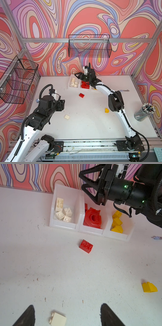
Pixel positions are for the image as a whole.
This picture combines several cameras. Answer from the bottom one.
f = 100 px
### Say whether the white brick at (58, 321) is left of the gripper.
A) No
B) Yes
B

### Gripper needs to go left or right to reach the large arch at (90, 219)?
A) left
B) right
B

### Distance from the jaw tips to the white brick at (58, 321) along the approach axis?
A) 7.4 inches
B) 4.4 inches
B

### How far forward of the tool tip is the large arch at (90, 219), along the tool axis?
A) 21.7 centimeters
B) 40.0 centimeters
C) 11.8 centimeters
B

